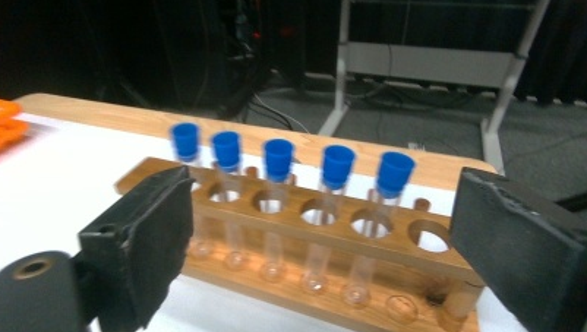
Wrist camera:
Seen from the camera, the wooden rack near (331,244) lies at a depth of 17.1 cm.
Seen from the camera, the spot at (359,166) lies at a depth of 39.0 cm.
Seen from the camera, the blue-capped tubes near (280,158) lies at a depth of 16.1 cm.
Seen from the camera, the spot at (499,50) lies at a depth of 162.6 cm.
